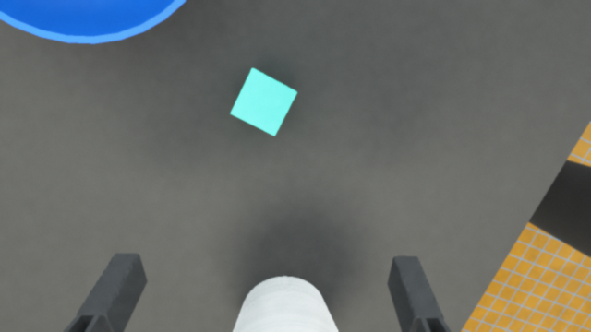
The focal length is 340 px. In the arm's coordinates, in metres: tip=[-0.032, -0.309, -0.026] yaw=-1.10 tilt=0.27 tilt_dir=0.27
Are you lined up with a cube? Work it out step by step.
Cube: at (263, 101)
Where the gripper would land: (269, 207)
Gap right in the image ≈ -0.002 m
Gap up in the image ≈ 0.069 m
Image right, in the arm's axes = (cos(yaw), sin(yaw)) = (cos(-1.10), sin(-1.10)) = (0.454, -0.891)
Image up, in the arm's axes = (-sin(yaw), cos(yaw)) = (0.891, 0.454)
Move = gap right * image right + gap up * image up = -0.002 * (0.454, -0.891) + 0.069 * (0.891, 0.454) = (0.061, 0.033) m
New position = tip + move = (-0.032, -0.309) + (0.061, 0.033) = (0.029, -0.276) m
Distance to move = sqrt(0.061^2 + 0.033^2) = 0.069 m
Lined up (within 0.02 m)? 0.069 >= 0.02, so no
